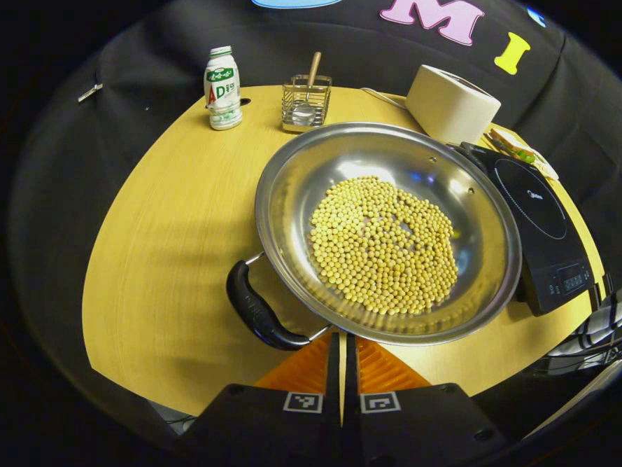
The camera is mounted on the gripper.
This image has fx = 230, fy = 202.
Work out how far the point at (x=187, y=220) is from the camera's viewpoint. The camera is 0.249 metres from the point at (x=187, y=220).
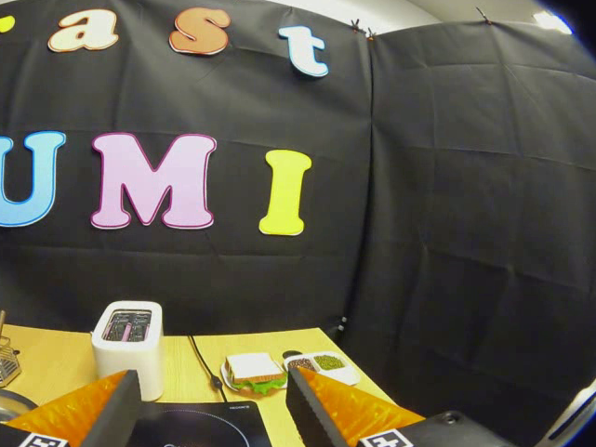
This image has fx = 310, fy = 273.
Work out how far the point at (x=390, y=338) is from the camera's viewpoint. The camera is 0.964 metres from the point at (x=390, y=338).
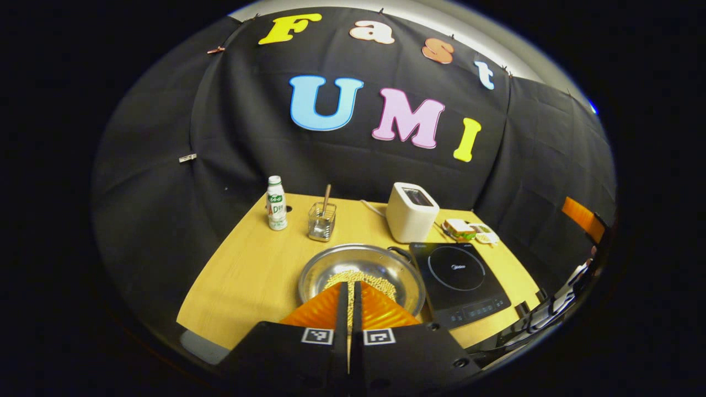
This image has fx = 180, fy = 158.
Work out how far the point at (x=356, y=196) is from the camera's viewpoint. The camera is 0.885 metres from the point at (x=356, y=196).
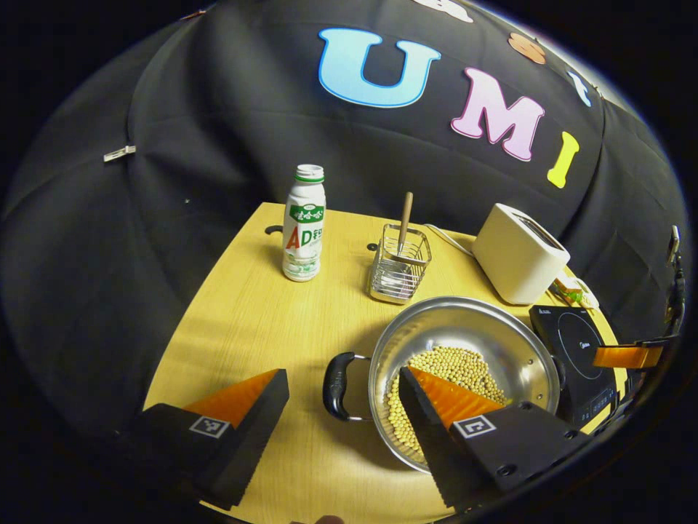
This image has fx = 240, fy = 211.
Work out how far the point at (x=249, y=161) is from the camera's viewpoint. The camera is 0.514 metres from the point at (x=249, y=161).
